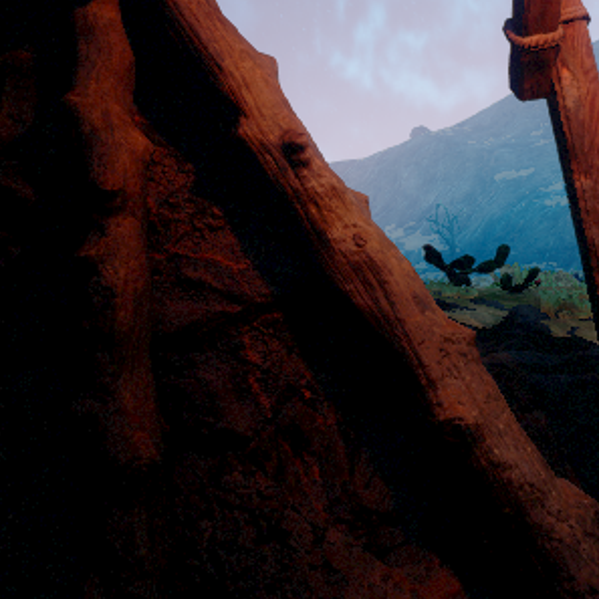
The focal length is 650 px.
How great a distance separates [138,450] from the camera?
3012 mm

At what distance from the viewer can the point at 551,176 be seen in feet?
218

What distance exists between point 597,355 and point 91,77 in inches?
165

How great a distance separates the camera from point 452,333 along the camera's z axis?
3104mm

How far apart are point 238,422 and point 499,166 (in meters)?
75.6

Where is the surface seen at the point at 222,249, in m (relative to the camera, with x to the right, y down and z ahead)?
(-0.42, -0.28, 3.44)

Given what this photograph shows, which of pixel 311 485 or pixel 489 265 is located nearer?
pixel 311 485

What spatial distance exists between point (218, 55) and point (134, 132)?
62cm

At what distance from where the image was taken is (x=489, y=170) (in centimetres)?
7326

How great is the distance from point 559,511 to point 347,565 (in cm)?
96

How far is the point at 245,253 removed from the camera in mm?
3455

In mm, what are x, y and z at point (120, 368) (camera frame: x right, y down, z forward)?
(-856, 309, 3107)

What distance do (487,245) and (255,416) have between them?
5955 cm

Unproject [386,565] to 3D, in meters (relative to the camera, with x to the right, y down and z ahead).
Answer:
(0.38, 1.16, 3.17)

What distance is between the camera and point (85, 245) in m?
3.16

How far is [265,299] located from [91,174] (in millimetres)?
1109

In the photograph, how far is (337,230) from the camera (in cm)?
316

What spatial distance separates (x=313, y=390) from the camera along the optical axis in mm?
3403

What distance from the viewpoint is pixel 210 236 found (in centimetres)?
345

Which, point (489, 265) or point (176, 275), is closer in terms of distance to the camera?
point (176, 275)
